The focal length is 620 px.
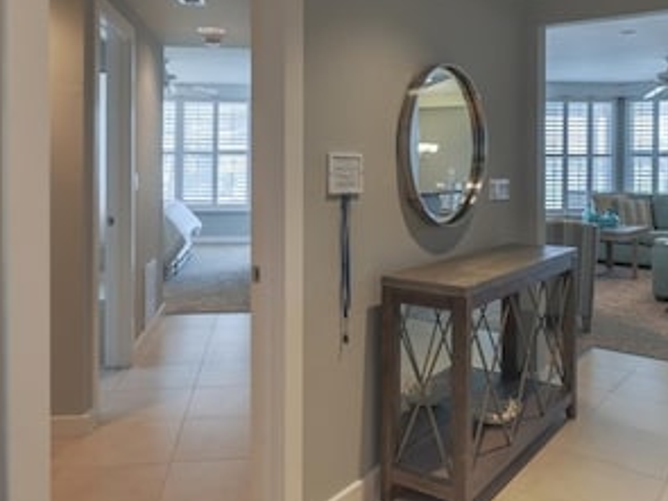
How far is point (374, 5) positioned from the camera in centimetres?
235

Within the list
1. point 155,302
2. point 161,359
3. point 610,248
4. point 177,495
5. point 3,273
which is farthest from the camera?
point 610,248

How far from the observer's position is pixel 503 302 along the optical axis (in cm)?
298

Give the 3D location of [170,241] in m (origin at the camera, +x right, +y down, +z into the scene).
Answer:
(-1.99, -0.15, 7.66)

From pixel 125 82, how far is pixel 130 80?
0.12ft

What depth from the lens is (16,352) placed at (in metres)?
1.41

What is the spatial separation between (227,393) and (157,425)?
1.69 ft

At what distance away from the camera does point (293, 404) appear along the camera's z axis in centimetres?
217

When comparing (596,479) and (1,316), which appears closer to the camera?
(1,316)

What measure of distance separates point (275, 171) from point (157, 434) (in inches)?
71.2

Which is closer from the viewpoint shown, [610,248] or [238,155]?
[610,248]

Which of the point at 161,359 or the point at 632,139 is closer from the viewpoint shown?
the point at 161,359

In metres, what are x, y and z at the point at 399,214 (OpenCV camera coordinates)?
(0.28, -0.16, 2.59)

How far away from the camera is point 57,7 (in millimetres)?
3025

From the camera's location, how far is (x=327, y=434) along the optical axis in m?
2.34

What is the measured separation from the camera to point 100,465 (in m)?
2.93

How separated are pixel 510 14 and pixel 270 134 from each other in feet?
6.64

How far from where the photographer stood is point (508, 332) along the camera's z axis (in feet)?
10.5

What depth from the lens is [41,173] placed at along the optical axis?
4.62 feet

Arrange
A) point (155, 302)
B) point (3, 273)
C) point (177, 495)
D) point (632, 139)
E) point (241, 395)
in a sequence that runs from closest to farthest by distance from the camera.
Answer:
point (3, 273) → point (177, 495) → point (241, 395) → point (155, 302) → point (632, 139)

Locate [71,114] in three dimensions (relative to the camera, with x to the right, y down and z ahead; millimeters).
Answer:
(-1339, -705, 3137)

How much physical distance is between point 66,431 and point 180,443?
0.59 meters

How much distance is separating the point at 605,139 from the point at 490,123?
26.5ft
